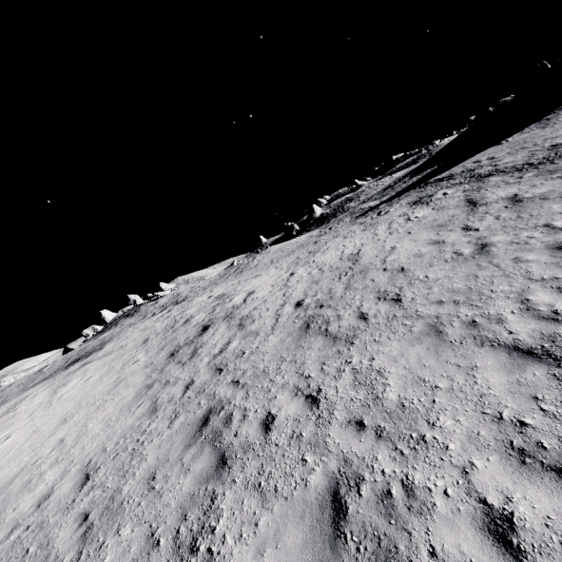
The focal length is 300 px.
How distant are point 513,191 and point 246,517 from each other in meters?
15.3

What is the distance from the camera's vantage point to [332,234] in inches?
1024

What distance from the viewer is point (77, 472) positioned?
7.64m

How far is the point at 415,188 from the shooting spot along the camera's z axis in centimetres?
2660

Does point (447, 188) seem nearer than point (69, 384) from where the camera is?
No

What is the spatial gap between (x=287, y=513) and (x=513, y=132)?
32804mm

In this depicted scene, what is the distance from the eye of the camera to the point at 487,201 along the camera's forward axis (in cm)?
1334

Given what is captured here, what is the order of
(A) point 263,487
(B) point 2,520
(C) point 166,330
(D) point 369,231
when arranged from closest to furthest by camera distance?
(A) point 263,487
(B) point 2,520
(C) point 166,330
(D) point 369,231

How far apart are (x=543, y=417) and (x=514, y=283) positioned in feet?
12.9

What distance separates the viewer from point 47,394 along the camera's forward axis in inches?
523

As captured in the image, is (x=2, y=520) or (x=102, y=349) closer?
(x=2, y=520)

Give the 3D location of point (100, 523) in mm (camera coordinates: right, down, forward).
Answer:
(-3471, 4670, 5774)

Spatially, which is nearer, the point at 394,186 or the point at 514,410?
the point at 514,410

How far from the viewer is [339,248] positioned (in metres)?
18.0

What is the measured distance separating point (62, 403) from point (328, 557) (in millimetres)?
12530

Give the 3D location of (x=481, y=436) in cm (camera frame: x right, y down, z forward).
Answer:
(280, 217, 417)

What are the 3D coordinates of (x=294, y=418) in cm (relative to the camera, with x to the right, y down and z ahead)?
(28, 282, 615)

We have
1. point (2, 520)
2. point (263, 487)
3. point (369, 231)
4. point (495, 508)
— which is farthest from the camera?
point (369, 231)

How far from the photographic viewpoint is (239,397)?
304 inches

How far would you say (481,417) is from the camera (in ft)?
14.5

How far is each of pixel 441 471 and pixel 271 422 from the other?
11.0 ft

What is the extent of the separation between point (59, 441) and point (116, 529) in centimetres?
536

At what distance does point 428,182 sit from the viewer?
2595 centimetres
